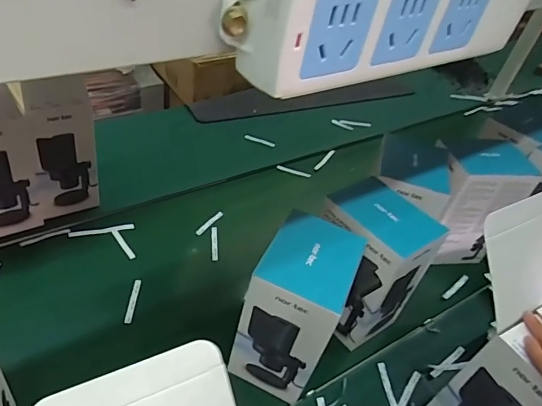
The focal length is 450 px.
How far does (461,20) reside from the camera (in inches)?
9.36

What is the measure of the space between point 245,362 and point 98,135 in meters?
0.818

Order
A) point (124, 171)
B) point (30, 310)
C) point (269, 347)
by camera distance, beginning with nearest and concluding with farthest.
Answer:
point (269, 347) < point (30, 310) < point (124, 171)

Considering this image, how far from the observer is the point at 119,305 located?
0.746 metres

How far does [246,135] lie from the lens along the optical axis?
47.85 inches

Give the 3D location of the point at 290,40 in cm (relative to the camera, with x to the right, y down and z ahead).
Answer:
(0.6, -6.2, 17.7)

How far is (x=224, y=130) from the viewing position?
1.209m

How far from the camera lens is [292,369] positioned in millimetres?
625

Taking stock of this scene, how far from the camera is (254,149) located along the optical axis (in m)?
1.233

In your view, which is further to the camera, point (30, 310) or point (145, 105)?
point (145, 105)

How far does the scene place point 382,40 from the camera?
211 mm

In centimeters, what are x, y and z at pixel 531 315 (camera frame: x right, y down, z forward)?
(30.5, 13.6, 56.4)

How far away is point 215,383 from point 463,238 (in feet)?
2.285

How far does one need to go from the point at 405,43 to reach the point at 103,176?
1.144m

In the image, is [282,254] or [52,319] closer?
[282,254]

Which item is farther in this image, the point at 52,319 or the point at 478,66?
the point at 478,66

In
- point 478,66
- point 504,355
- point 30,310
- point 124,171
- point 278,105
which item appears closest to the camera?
point 504,355

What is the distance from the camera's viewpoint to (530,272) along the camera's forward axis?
22.82 inches

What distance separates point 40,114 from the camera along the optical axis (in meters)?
0.715

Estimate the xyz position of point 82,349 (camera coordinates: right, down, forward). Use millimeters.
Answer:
(-314, 243, 701)

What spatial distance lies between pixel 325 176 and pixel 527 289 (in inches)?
24.38

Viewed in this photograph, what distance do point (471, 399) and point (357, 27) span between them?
1.831 ft

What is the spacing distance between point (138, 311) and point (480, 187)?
0.665 meters
